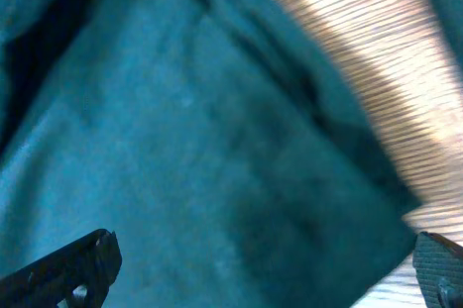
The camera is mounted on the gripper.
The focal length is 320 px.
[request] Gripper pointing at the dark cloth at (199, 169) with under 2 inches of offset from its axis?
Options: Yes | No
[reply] Yes
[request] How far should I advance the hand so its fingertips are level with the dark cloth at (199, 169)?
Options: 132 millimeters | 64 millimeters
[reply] 64 millimeters
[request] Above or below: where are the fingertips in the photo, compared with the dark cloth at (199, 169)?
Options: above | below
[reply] below
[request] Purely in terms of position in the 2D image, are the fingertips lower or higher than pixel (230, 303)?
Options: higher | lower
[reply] higher
